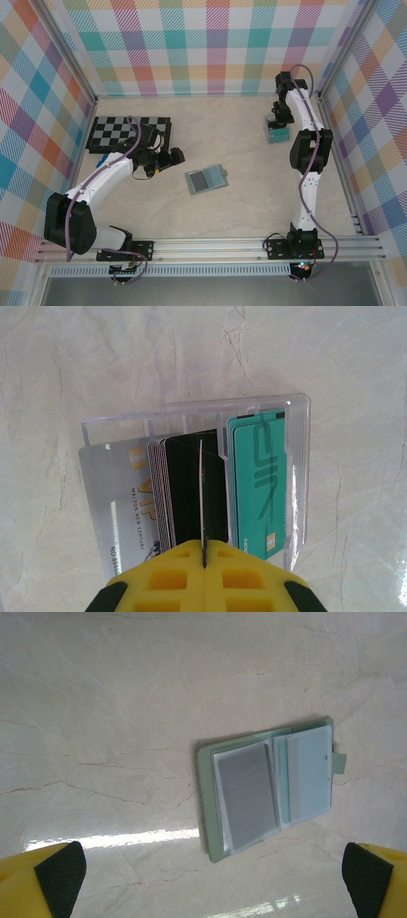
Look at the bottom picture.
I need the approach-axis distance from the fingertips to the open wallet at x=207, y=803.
Approx. 11 cm.
